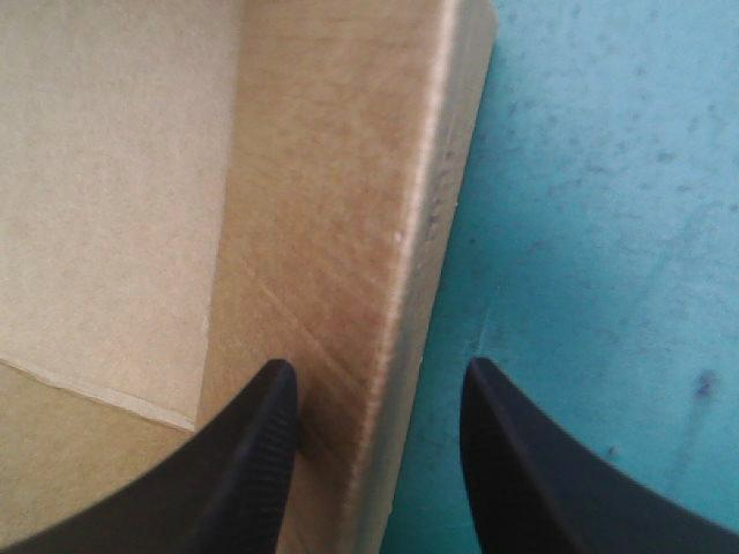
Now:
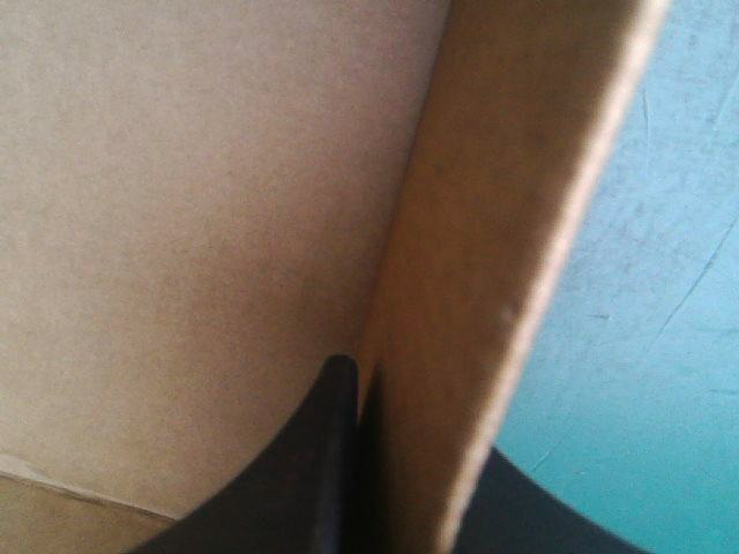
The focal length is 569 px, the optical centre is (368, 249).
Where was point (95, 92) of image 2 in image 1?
[64, 360]
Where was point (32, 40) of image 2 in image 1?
[33, 333]
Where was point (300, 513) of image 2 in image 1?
on the gripper
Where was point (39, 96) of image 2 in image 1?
[38, 364]
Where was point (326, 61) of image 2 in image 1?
[184, 330]
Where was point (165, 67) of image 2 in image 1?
[97, 342]
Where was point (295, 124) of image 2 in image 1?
[171, 370]
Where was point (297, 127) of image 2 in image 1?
[173, 373]
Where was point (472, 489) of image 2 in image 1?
on the gripper
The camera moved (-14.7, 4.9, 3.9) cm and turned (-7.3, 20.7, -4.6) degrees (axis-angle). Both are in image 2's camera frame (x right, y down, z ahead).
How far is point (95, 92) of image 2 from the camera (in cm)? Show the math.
Same point in image 1: (64, 360)
Lens distortion: small
With the camera's turn undone = (64, 360) rotated by (7.3, -20.7, 4.6) degrees = (-281, 268)
Shift in x = -281 - 95 = -376 px
Pixels from centre = -281 - 368 = -649 px
Depth = (focal length · move right - pixels from centre · move ahead) / shift = (569 · (-14.7) - (-649) · 3.9) / (-376) = (-8364.3 - (-2531.1)) / (-376) = -5833.2 / (-376) = 15.5 cm
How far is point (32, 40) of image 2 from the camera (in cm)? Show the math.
Same point in image 1: (33, 333)
Lens distortion: small
With the camera's turn undone = (33, 333) rotated by (7.3, -20.7, 4.6) degrees = (-339, 229)
Shift in x = -339 - 32 = -371 px
Pixels from centre = -339 - 368 = -707 px
Depth = (focal length · move right - pixels from centre · move ahead) / shift = (569 · (-14.7) - (-707) · 3.9) / (-371) = (-8364.3 - (-2757.3)) / (-371) = -5607 / (-371) = 15.1 cm
